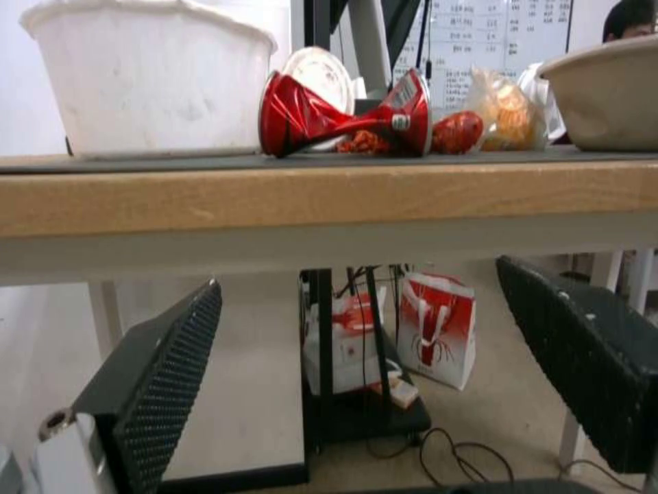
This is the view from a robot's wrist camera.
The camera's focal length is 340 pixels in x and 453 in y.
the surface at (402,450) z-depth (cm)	107.1
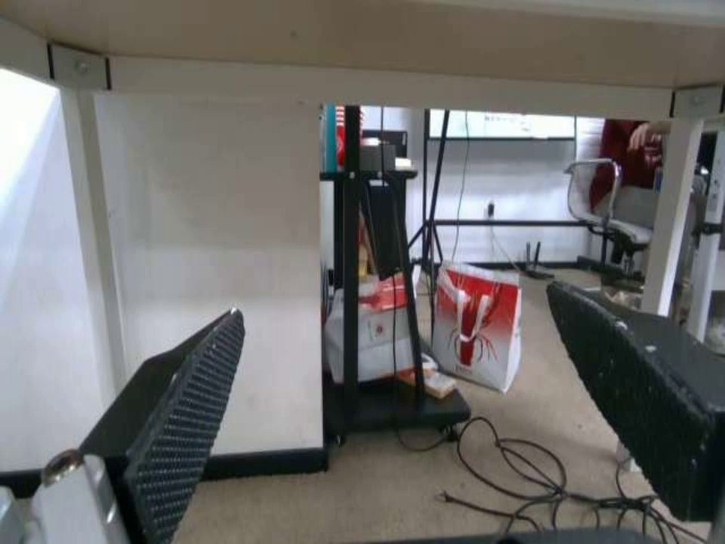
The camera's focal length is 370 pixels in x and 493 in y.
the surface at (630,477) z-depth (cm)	91.7
